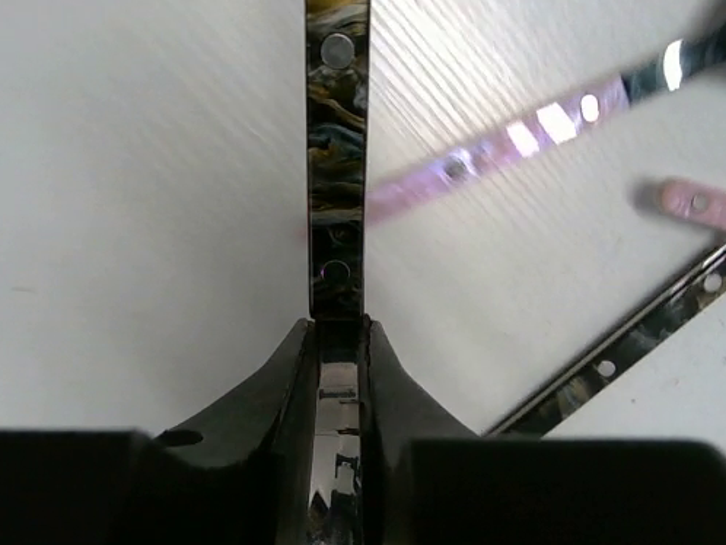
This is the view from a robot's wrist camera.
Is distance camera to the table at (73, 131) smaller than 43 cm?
yes

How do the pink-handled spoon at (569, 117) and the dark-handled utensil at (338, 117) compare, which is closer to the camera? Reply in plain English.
Of the two, the pink-handled spoon at (569, 117) and the dark-handled utensil at (338, 117), the one nearest the camera is the dark-handled utensil.

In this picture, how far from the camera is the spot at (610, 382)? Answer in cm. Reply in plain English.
The spot at (610, 382) sits 20.7 cm from the camera.

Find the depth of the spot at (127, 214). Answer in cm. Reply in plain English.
The spot at (127, 214) appears at a camera distance of 19.7 cm.

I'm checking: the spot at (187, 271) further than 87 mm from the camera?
yes

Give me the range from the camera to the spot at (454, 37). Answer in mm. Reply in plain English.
The z-distance from the camera to the spot at (454, 37) is 186 mm.

